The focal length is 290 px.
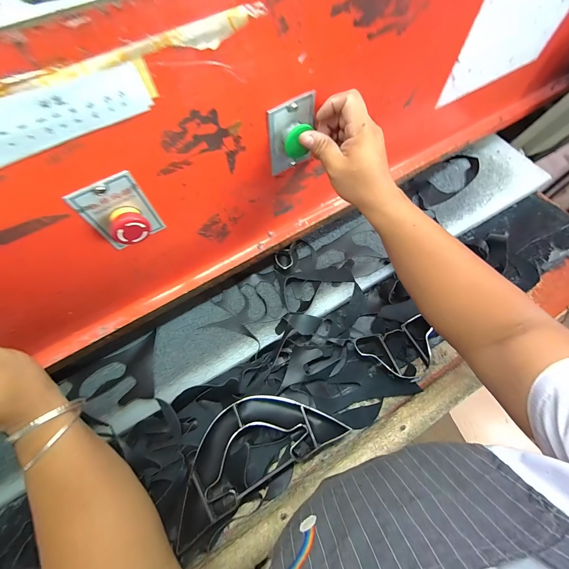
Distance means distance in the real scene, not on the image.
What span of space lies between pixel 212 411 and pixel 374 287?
36.0cm

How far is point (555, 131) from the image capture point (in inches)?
27.62

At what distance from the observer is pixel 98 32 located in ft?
0.601

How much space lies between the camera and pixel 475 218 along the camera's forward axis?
57.6cm

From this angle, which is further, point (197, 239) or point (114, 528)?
point (197, 239)

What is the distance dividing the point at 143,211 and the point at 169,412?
304 mm

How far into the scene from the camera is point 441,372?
46.7 centimetres

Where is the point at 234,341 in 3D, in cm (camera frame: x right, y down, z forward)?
(-8.6, 9.8, 48.8)

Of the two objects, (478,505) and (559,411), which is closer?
(478,505)

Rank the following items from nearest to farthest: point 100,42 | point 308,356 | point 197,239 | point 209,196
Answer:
point 100,42 < point 209,196 < point 197,239 < point 308,356

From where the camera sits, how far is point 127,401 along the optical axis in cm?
44.5

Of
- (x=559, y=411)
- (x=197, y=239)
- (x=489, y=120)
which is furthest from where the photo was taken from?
(x=489, y=120)

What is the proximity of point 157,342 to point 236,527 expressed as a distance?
0.955ft

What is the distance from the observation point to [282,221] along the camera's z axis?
47.9cm

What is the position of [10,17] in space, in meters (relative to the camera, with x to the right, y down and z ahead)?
(-0.178, -0.174, 0.184)

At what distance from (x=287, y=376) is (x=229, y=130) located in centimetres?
36.0

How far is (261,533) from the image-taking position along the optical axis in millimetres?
365

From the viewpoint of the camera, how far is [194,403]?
1.495 ft

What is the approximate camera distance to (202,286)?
461mm

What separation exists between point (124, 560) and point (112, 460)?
8.1 cm

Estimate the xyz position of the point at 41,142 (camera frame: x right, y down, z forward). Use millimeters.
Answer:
(-181, -106, 213)

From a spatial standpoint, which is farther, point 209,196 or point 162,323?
point 162,323

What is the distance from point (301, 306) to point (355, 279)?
115 millimetres
